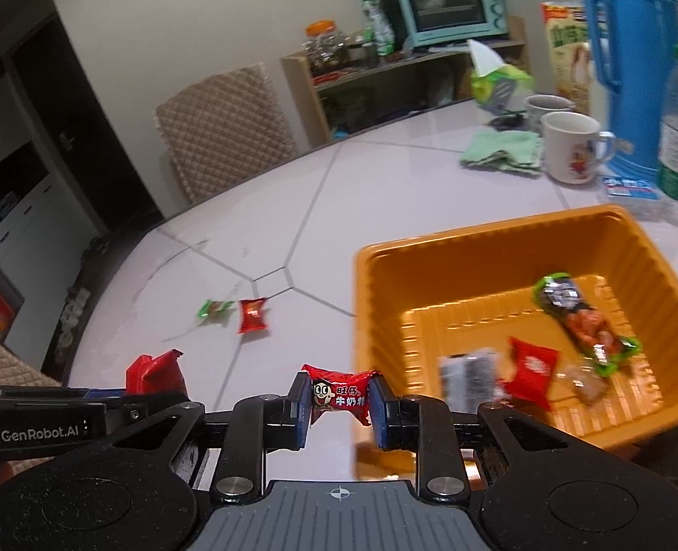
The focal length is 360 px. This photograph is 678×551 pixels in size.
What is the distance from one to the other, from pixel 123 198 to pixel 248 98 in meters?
2.199

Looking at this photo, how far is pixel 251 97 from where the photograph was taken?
3.690 ft

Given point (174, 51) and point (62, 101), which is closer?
point (174, 51)

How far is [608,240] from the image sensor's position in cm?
27.7

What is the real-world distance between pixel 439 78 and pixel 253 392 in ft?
4.498

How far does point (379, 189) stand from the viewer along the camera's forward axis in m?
0.531

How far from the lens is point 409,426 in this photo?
0.292ft

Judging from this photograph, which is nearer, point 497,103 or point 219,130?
point 497,103

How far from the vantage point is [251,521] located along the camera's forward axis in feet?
0.150

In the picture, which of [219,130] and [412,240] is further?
[219,130]

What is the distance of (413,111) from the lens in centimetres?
139.6

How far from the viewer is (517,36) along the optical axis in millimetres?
1072

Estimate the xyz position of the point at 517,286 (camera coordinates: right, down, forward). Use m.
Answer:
(0.172, 0.009, 0.318)

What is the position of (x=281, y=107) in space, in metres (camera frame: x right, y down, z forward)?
(-0.238, -0.707, 1.388)

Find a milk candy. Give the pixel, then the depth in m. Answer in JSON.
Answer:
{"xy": [341, 392], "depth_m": 0.130}

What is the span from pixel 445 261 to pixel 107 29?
1542 millimetres

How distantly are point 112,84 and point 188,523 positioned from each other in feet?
5.240

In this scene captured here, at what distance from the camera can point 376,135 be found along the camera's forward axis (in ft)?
2.302

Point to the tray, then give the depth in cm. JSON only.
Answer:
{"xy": [500, 252], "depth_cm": 30.3}
